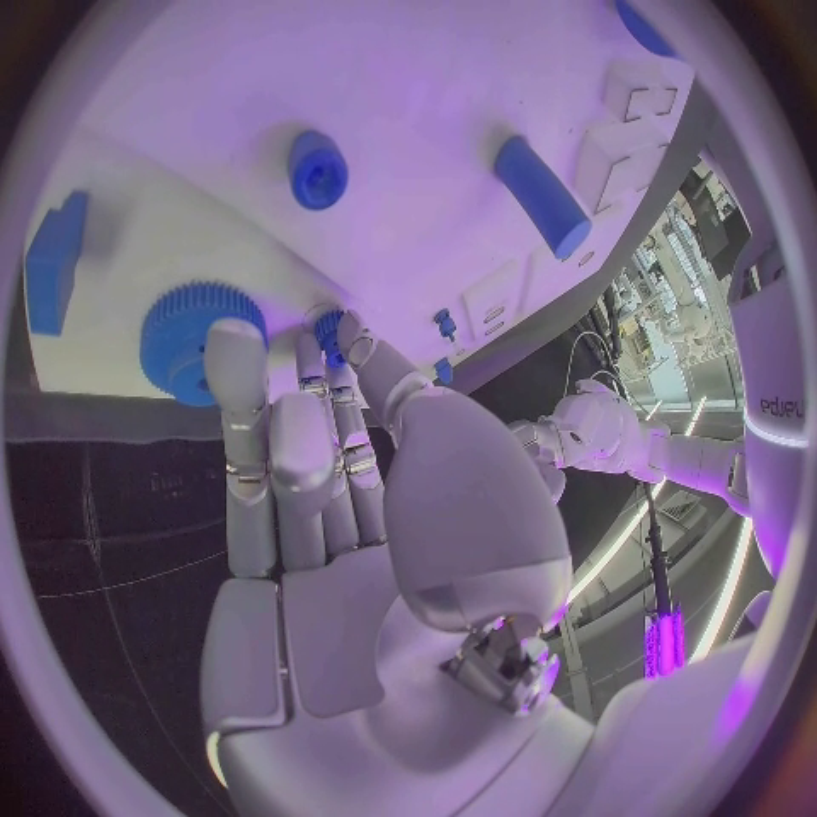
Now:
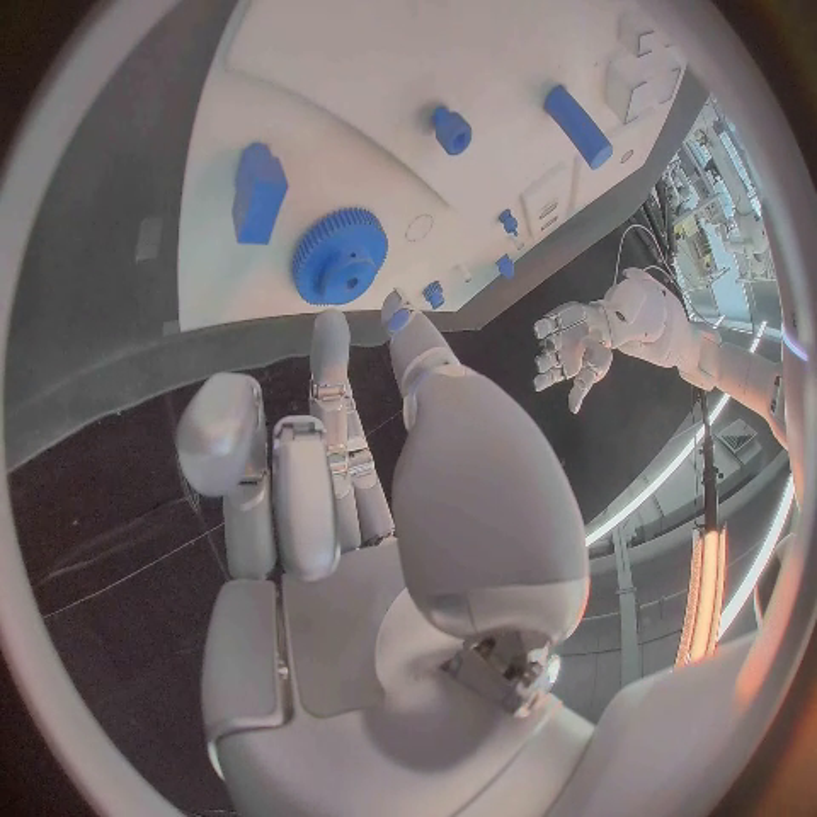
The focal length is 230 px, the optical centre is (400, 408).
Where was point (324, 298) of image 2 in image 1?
[176, 393]
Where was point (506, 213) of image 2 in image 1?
[443, 314]
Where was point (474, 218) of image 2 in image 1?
[399, 315]
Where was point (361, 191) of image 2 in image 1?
[221, 261]
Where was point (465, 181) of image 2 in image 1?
[376, 263]
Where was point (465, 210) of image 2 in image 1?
[386, 304]
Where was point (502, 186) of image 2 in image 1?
[438, 279]
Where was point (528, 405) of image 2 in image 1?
hidden
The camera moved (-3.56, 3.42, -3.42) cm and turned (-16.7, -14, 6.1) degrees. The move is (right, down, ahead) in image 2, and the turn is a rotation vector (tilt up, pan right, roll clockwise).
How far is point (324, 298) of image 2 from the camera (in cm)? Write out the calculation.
Match in image 1: (176, 393)
Lens distortion: too large to triangulate
Depth ≈ 12.4 cm
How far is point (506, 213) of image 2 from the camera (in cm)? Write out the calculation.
Match in image 1: (443, 314)
Lens distortion: too large to triangulate
Depth ≈ 17.2 cm
